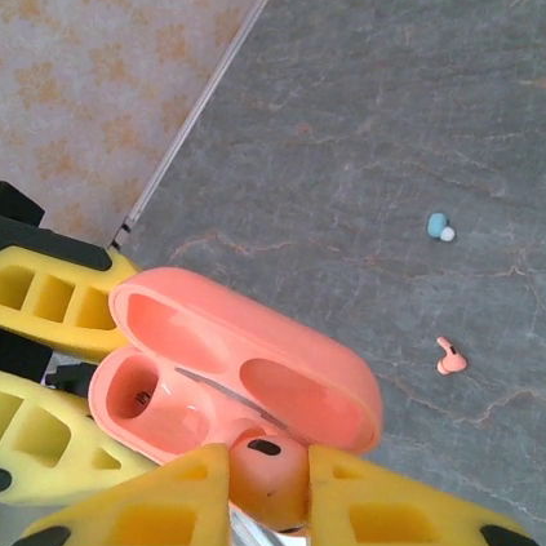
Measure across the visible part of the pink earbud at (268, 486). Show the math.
Physical size ≈ 1.5 cm
Edge pixels: (268, 435), (268, 527)
Size in the image = 527 − 435 = 92 px
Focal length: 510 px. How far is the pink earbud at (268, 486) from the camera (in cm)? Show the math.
Depth = focal length × physical size / size in the image = 510 × 1.5 / 92 = 8.3 cm
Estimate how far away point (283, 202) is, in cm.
54.7
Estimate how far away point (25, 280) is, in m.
0.130
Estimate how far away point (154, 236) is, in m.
0.656
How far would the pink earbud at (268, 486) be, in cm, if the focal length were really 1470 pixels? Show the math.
Depth = focal length × physical size / size in the image = 1470 × 1.5 / 92 = 24.0 cm
